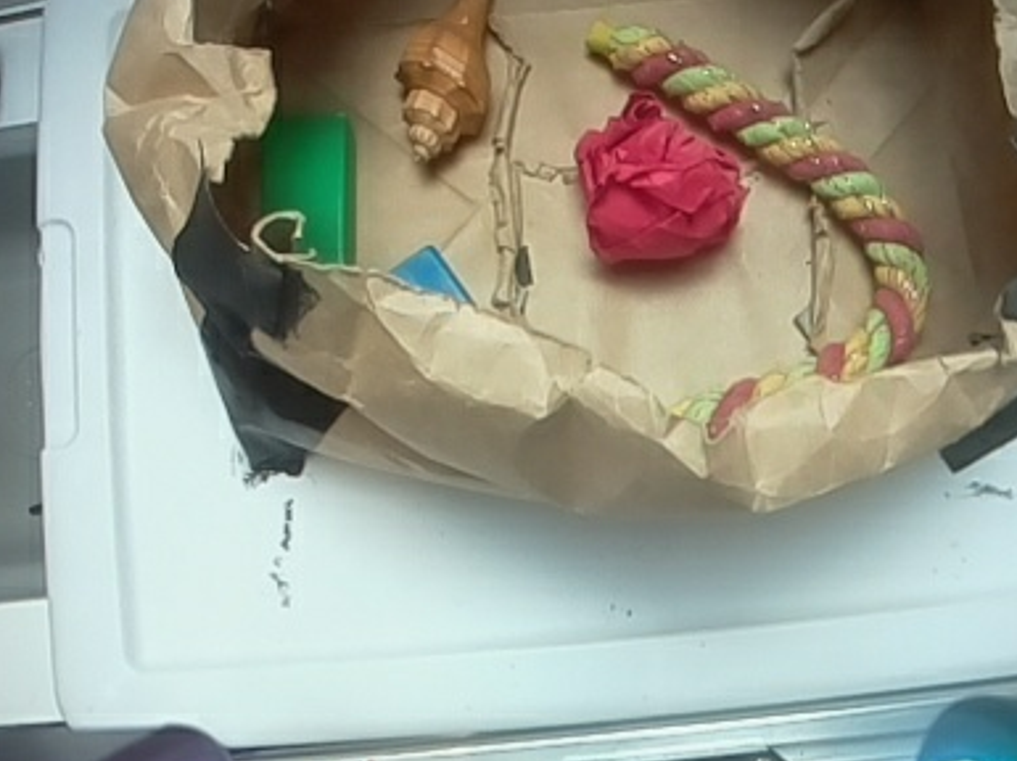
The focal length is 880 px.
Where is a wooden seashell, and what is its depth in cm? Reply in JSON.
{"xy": [445, 64], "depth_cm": 28.9}
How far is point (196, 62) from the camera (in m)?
0.20
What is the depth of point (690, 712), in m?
0.29
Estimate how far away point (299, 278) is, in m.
0.19
